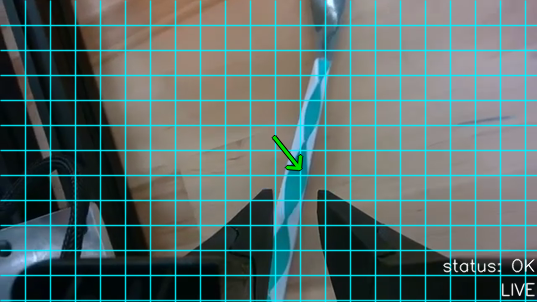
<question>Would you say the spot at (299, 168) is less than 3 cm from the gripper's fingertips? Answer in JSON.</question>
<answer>{"answer": true}</answer>
